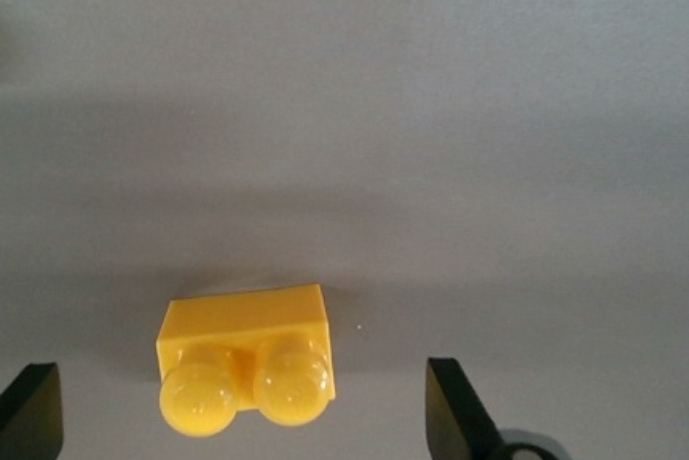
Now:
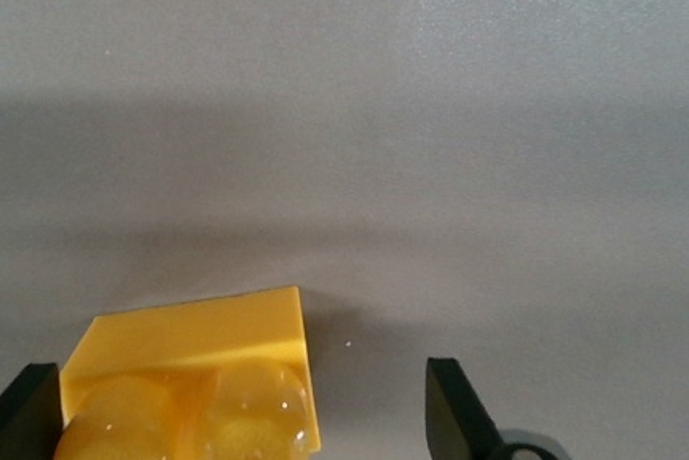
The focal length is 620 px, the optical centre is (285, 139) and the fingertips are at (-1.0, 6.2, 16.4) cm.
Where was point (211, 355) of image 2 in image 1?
[259, 329]
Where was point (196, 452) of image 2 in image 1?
[254, 395]
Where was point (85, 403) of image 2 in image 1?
[175, 359]
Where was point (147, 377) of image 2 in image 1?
[216, 343]
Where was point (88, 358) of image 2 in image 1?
[172, 327]
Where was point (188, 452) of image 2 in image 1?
[249, 394]
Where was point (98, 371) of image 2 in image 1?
[180, 336]
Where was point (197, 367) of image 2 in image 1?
[250, 336]
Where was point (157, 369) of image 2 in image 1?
[222, 337]
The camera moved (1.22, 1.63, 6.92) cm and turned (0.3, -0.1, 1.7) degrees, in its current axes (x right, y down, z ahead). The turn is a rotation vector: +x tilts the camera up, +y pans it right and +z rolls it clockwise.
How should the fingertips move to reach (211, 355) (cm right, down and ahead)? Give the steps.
In image 1: (259, 329)
Lens distortion: small
With the camera's turn undone = (259, 329) rotated by (-0.3, 0.1, -1.7) degrees = (266, 333)
Parallax in x = 266 - 211 = 55 px
Pixels from centre = 266 - 285 = -19 px
Depth = (focal length * move right - pixels from centre * move ahead) / parallax = (620 * 1.22 - (-19) * 6.92) / 55 = (756.4 - (-131.48)) / 55 = 887.88 / 55 = 16.1 cm
Right of the camera = (x - centre x) * depth / focal length = (211 - 285) * 16.1 / 620 = -1.9 cm
Down from the camera = (y - centre y) * depth / focal length = (355 - 139) * 16.1 / 620 = 5.6 cm
Offset = (right, down, depth) - fingertips = (-1.9, 5.6, 16.1) - (-1.0, 6.2, 16.4) = (-0.9, -0.6, -0.3) cm
Between the fingers? yes
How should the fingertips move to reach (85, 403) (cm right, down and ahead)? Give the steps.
In image 1: (175, 359)
Lens distortion: small
With the camera's turn undone = (175, 359) rotated by (-0.3, 0.1, -1.7) degrees = (183, 366)
Parallax in x = 183 - 85 = 98 px
Pixels from centre = 183 - 285 = -102 px
Depth = (focal length * move right - pixels from centre * move ahead) / parallax = (620 * 1.22 - (-102) * 6.92) / 98 = (756.4 - (-705.84)) / 98 = 1462.24 / 98 = 14.9 cm
Right of the camera = (x - centre x) * depth / focal length = (85 - 285) * 14.9 / 620 = -4.8 cm
Down from the camera = (y - centre y) * depth / focal length = (403 - 139) * 14.9 / 620 = 6.3 cm
Offset = (right, down, depth) - fingertips = (-4.8, 6.3, 14.9) - (-1.0, 6.2, 16.4) = (-3.8, 0.1, -1.5) cm
Between the fingers? maybe
